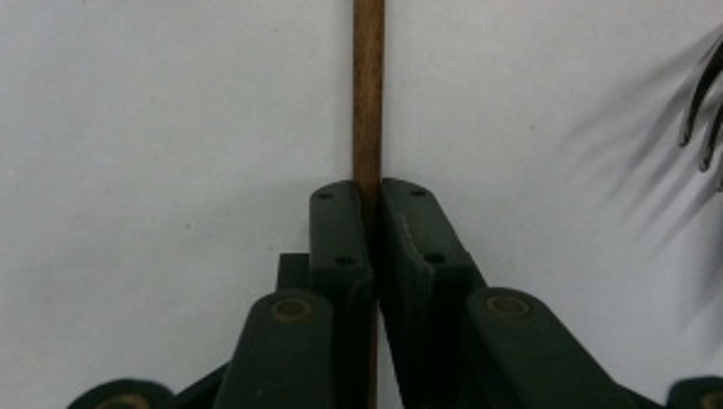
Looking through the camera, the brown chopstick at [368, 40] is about 10 cm away.
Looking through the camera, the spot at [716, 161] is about 12 cm away.
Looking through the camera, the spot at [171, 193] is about 10 cm away.
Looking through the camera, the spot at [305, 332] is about 6 cm away.
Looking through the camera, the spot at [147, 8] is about 10 cm away.
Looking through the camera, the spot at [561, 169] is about 11 cm away.
